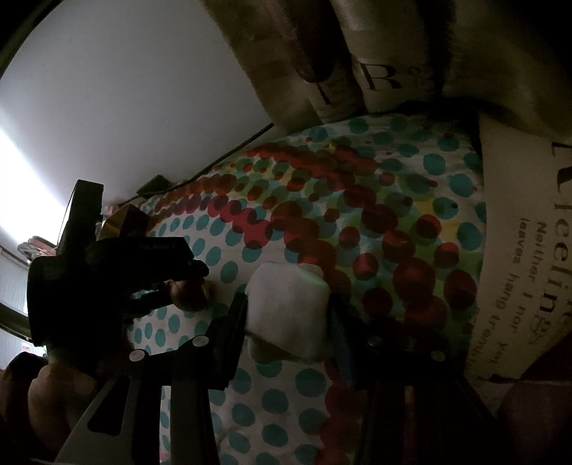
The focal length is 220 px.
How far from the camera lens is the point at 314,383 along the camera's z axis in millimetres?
142

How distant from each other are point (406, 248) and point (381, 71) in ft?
0.499

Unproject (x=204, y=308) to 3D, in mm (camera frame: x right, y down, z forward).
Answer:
(-79, 64, 199)

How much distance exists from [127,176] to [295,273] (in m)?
0.450

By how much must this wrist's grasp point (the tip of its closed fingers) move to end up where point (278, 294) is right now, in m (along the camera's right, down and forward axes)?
(-0.004, -0.011, -0.020)

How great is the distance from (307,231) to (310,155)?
10.2 cm

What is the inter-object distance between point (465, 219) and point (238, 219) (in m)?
0.232

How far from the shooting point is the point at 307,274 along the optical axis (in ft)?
0.376

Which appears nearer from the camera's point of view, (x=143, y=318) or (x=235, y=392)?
(x=235, y=392)

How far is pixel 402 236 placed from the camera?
0.521 feet

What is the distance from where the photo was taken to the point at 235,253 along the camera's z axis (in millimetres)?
231

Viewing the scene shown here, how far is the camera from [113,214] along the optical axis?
362mm

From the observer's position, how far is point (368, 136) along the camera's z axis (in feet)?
0.715

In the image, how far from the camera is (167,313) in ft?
0.798

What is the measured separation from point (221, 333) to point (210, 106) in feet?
0.933

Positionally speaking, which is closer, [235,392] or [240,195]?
[235,392]

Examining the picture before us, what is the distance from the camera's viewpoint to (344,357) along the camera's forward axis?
77 millimetres

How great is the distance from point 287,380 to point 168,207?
0.331 m

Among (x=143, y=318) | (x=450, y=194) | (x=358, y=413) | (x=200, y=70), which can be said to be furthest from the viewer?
(x=143, y=318)

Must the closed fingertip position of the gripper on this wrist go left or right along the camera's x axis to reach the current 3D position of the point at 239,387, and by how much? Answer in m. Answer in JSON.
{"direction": "left", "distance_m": 0.042}

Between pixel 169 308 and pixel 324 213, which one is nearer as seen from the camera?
pixel 324 213

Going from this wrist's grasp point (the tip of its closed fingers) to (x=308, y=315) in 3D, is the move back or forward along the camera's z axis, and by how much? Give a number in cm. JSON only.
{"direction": "back", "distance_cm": 2.5}

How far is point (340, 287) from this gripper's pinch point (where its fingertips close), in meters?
0.056

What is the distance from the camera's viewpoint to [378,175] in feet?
0.630

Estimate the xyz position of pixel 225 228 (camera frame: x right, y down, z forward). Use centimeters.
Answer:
(-7.0, -1.7, 25.3)

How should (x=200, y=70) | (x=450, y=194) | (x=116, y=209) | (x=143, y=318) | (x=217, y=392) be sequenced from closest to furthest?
1. (x=450, y=194)
2. (x=217, y=392)
3. (x=200, y=70)
4. (x=143, y=318)
5. (x=116, y=209)

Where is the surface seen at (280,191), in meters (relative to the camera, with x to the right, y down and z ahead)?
(-0.005, -0.057, 0.239)
